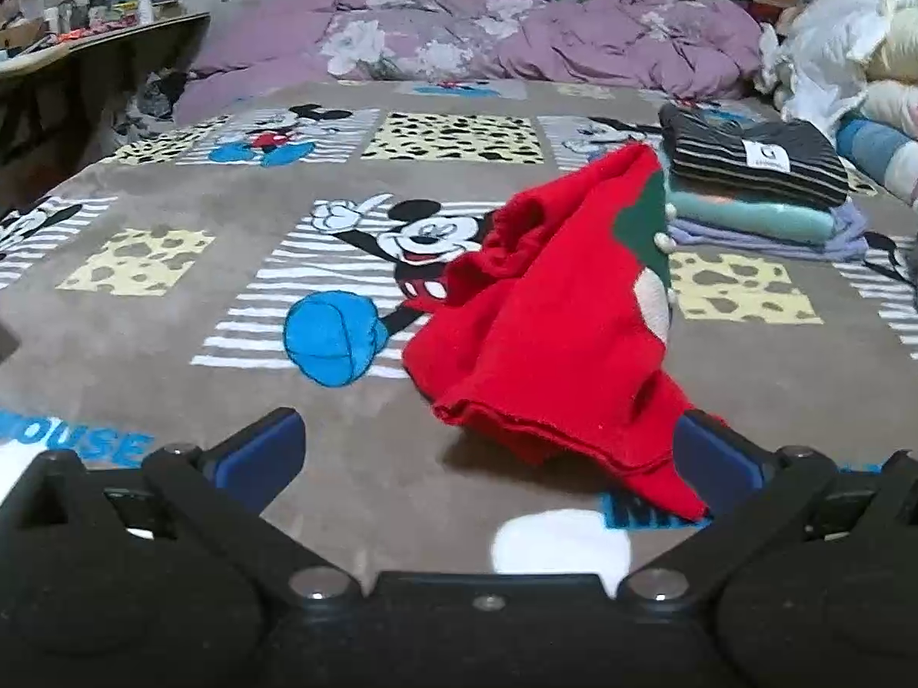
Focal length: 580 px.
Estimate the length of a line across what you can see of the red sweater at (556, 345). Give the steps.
True span ≈ 17.0 cm
Edge pixels: (404, 366), (669, 331)
Apparent span = √((669 − 404)² + (366 − 331)²) = 267 px
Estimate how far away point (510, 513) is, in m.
0.29
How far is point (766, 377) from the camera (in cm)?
39.7
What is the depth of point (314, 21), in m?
1.44
